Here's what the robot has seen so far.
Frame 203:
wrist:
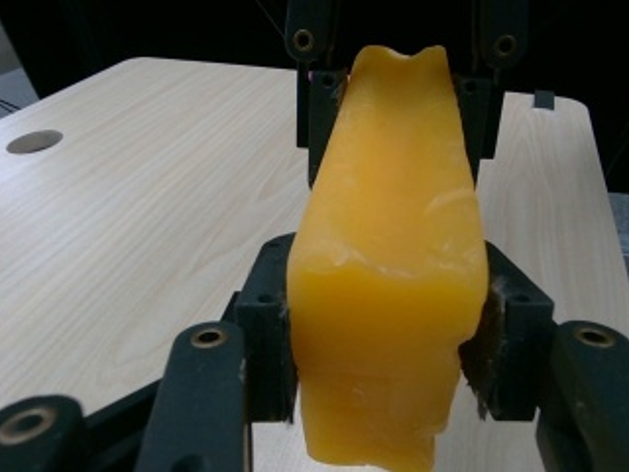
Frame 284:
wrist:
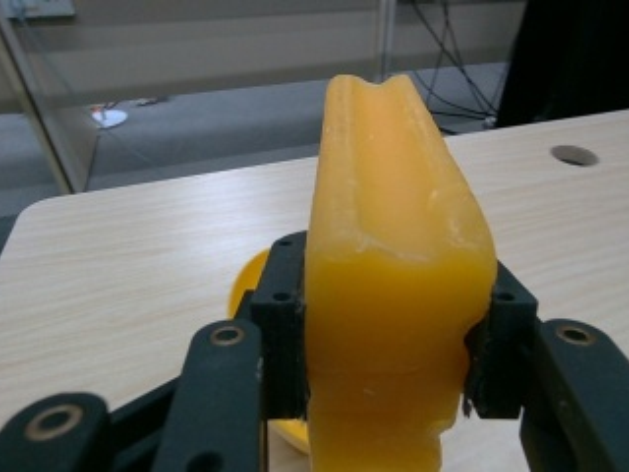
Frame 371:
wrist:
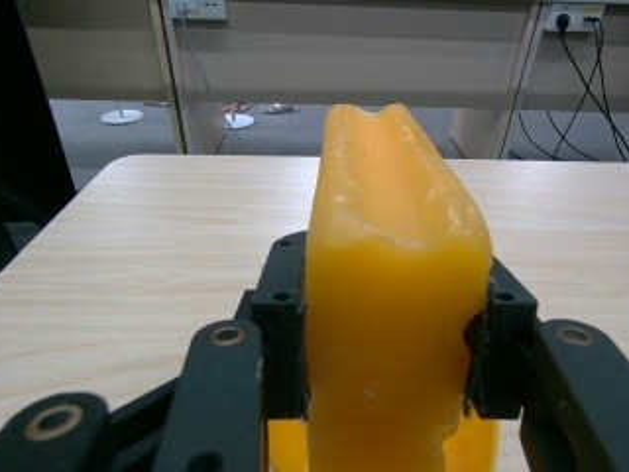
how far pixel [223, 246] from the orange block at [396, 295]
approx. 0.226 m
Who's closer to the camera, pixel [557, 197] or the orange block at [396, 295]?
the orange block at [396, 295]
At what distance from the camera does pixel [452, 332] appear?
approx. 0.070 m
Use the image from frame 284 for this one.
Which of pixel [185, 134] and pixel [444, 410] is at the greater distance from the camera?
pixel [185, 134]
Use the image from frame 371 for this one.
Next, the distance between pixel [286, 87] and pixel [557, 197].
approx. 1.167 m
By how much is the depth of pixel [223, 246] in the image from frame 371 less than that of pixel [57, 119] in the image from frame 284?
1.065 m
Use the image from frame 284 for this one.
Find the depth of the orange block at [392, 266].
approx. 0.062 m
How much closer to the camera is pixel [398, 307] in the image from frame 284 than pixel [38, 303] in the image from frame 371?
0.169 m
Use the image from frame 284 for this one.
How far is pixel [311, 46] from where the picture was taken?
approx. 1.423 m
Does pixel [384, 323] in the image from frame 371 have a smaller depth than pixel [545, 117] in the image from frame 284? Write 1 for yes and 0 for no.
1
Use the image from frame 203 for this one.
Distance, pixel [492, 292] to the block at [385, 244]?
approx. 0.023 m
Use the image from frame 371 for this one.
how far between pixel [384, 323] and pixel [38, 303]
approx. 0.230 m
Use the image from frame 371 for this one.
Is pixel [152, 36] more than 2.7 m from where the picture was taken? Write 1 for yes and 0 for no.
0
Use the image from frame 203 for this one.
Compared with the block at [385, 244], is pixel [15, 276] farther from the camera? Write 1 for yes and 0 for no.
1
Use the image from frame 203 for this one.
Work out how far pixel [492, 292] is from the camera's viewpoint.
approx. 0.076 m
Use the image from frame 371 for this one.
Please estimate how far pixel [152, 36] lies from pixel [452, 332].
approx. 1.427 m
